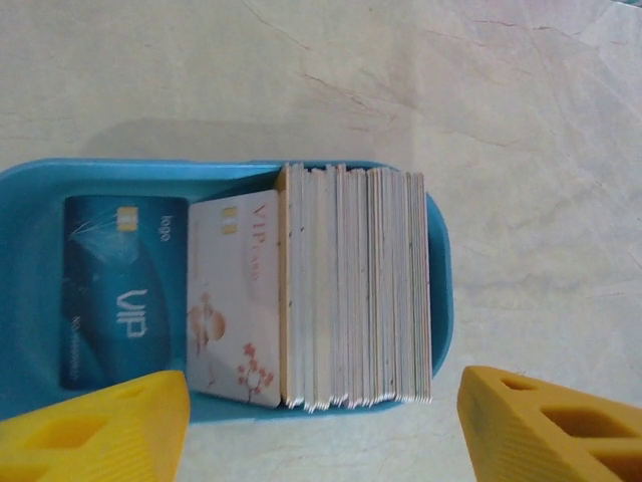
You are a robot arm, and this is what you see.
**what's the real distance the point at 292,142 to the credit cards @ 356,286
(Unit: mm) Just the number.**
94

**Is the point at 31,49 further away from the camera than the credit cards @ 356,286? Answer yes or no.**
yes

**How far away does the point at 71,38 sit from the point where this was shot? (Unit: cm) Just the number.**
19

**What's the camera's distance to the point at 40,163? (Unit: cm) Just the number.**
14

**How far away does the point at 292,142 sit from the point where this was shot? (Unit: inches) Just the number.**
8

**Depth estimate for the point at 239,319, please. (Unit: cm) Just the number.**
16

